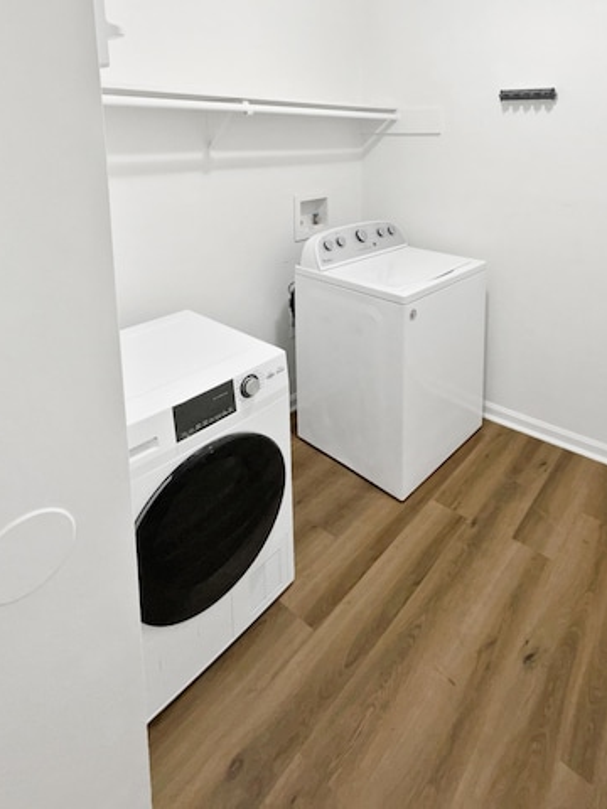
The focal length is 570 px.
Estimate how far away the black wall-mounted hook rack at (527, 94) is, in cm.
217.2
